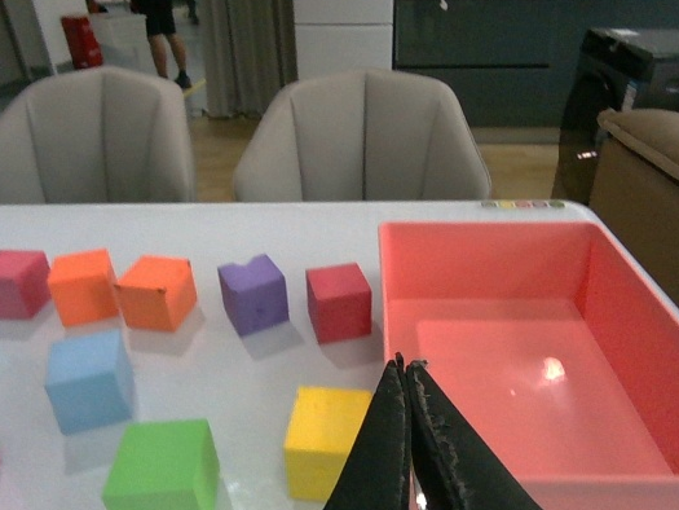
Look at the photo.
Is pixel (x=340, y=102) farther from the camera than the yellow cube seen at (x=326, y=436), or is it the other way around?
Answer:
Pixel (x=340, y=102), by depth.
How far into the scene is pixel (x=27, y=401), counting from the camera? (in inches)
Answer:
Looks like 19.5 in.
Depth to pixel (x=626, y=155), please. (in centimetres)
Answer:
148.6 cm from the camera.
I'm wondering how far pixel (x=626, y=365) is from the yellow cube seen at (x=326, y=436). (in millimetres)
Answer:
Best guess: 307 mm.
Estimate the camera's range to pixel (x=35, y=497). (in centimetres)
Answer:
About 40.8 cm from the camera.
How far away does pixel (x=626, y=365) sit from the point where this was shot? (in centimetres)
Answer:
Close to 48.7 cm.
